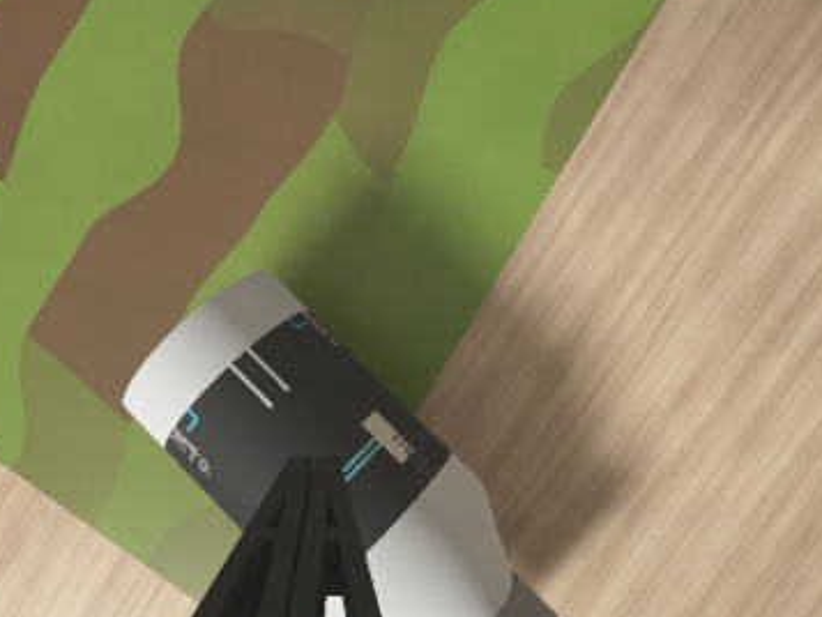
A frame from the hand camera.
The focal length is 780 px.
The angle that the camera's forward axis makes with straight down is 9°.
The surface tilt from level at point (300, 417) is 28°.
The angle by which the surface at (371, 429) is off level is 53°.
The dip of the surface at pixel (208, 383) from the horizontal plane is 7°.
